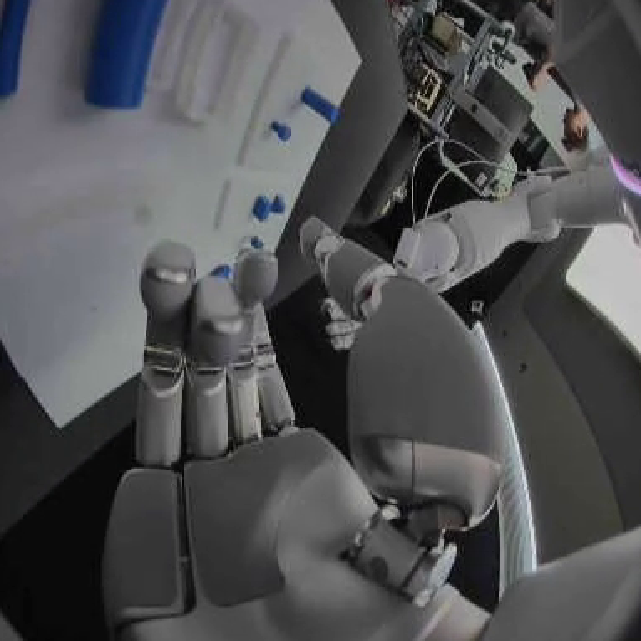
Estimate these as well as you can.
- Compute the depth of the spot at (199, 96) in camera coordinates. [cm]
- Around 11.4 cm.
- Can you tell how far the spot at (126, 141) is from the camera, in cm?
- Somewhere near 8.9 cm.
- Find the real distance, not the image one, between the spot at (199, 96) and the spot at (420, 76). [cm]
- They're about 143.2 cm apart.
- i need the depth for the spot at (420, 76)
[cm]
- The depth is 91.2 cm.
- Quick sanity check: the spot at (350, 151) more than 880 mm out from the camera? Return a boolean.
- False
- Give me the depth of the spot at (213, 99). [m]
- It's about 0.125 m away.
